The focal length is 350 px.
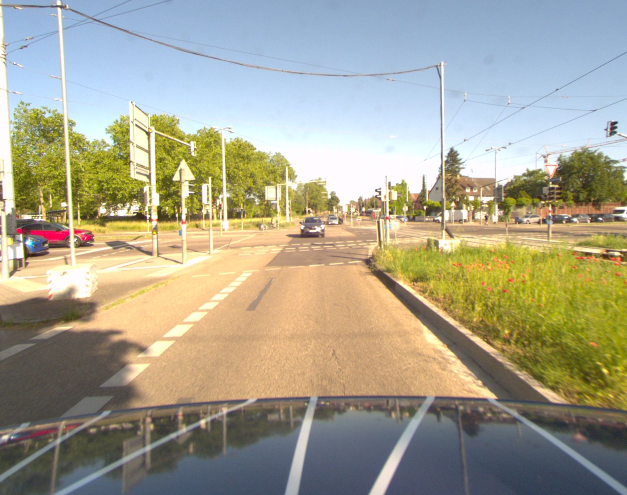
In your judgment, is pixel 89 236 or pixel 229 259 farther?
pixel 89 236

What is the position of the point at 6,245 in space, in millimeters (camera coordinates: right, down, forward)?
(-8966, -86, 10124)

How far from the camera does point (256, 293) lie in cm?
802

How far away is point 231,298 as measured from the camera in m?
7.57

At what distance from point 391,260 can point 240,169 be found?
57484 mm

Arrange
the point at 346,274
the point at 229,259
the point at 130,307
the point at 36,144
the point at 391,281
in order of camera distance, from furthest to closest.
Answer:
the point at 36,144 > the point at 229,259 > the point at 346,274 > the point at 391,281 > the point at 130,307

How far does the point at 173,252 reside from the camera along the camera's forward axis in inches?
720

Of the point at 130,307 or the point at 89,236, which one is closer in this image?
the point at 130,307

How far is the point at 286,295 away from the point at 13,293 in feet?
23.3

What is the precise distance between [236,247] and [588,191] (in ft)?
251

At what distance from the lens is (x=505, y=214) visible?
63.7 m

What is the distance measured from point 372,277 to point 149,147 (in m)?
12.0

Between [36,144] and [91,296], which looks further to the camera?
[36,144]

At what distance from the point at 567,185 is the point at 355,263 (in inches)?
3034

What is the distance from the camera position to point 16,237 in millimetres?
12324

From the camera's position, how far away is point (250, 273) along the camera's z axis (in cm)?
1080

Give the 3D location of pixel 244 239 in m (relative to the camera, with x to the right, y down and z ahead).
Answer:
(-5.04, -0.59, 25.33)

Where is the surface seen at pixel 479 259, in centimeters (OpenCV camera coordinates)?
(441, 32, 919)

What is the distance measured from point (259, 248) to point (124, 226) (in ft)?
142

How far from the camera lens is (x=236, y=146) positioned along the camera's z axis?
62815 millimetres

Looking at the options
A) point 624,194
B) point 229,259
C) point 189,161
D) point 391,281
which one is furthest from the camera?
point 624,194

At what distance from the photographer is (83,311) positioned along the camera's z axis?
6.59 m

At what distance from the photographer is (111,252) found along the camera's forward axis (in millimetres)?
18399
